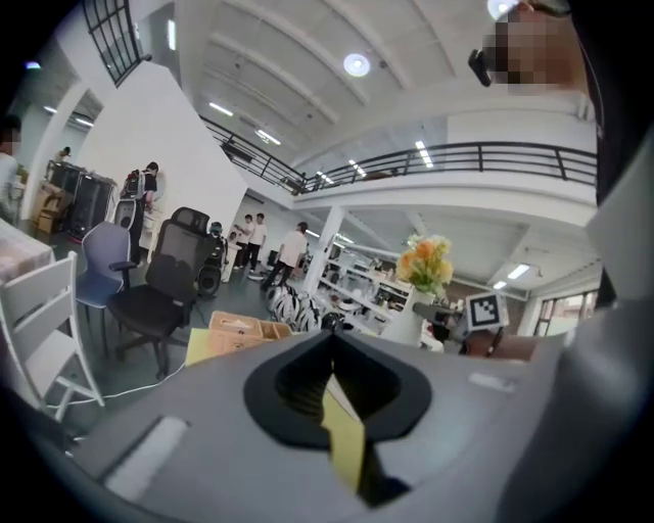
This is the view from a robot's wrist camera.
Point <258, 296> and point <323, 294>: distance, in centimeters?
Around 148 centimetres.
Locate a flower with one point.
<427, 263>
